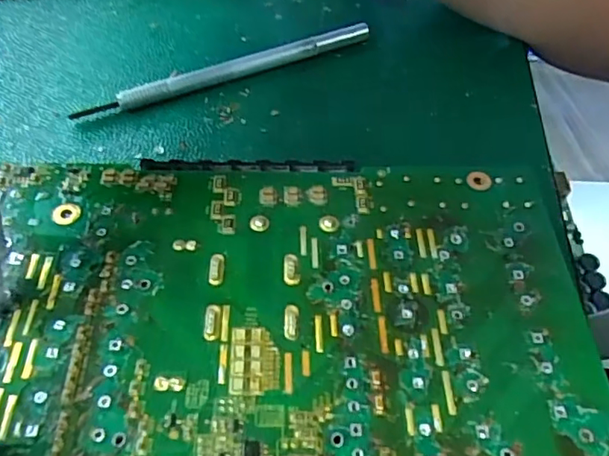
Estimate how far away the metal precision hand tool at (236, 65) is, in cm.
23.7
